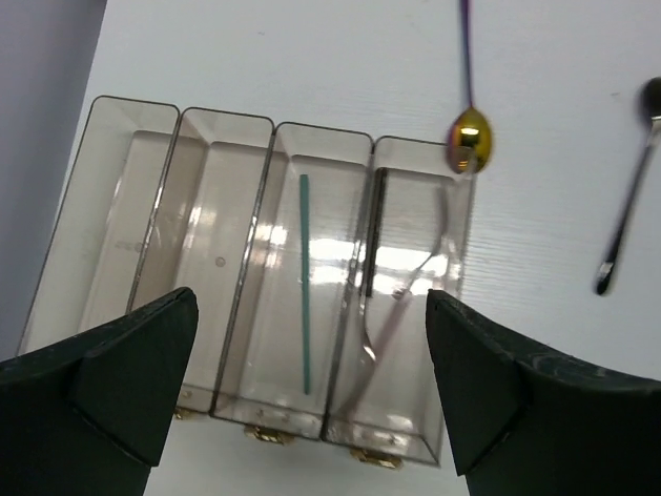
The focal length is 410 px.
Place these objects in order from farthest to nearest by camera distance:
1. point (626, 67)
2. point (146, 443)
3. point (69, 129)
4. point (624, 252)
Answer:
point (69, 129) → point (626, 67) → point (624, 252) → point (146, 443)

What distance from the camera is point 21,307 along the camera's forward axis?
0.374 m

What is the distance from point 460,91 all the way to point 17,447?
403 millimetres

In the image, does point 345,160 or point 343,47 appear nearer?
point 345,160

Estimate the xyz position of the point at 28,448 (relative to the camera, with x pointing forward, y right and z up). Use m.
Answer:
(0.066, -0.050, -0.033)

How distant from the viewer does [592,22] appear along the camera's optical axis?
38.8 cm

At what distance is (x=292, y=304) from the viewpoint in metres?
0.356

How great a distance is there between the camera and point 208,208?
37.6cm

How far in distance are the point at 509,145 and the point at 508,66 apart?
79 millimetres

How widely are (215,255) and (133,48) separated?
23.7cm

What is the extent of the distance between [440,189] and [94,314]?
329mm

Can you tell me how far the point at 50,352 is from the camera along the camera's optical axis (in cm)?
8.7

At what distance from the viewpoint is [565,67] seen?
0.382 m

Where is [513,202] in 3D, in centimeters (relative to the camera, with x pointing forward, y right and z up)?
(36.2, 16.0, 4.0)

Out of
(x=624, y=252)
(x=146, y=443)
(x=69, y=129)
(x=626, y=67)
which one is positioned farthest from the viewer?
(x=69, y=129)

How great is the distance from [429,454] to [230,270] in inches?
8.54

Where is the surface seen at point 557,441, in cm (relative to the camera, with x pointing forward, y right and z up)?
(6.4, 3.5, -3.0)

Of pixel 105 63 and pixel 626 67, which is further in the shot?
pixel 105 63

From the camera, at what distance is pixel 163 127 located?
381 millimetres

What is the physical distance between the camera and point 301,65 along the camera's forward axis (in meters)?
0.399

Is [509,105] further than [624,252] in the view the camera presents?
Yes

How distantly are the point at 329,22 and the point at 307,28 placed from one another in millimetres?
23

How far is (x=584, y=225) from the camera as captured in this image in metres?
0.354
